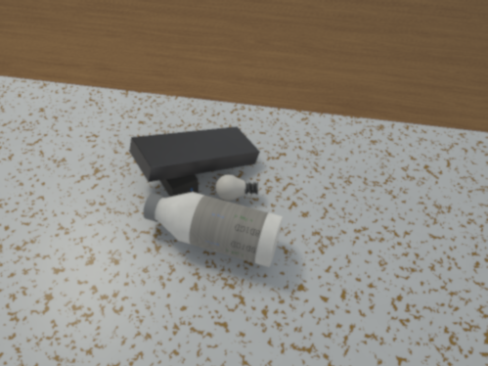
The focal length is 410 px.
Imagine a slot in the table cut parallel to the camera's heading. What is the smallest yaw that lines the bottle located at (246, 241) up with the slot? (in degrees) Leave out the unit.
76

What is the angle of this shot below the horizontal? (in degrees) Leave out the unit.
47

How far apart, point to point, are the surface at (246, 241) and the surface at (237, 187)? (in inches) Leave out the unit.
3.7

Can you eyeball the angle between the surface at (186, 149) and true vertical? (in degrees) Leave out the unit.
74

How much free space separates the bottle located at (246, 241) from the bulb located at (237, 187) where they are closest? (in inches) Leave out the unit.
0.9

